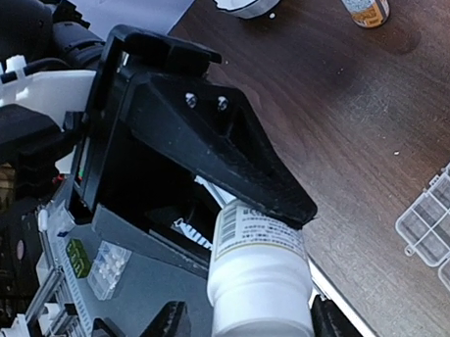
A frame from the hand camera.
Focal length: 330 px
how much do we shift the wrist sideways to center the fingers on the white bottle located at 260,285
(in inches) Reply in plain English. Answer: Relative to the jaws, the side-to-side position of the white bottle located at 260,285 is 0.1 inches to the right.
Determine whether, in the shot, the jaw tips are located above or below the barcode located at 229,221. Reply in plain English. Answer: The jaw tips appear below the barcode located at 229,221 in the shot.
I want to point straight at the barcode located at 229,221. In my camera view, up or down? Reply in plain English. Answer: Aiming the end effector at the barcode located at 229,221 requires, in the camera image, a move up.
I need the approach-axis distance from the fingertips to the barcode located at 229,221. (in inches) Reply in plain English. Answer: The approach-axis offset between the TCP and the barcode located at 229,221 is 1.1 inches.
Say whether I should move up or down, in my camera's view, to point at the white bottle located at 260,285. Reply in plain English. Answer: The gripper, to aim squarely at the white bottle located at 260,285, must move in the image up.
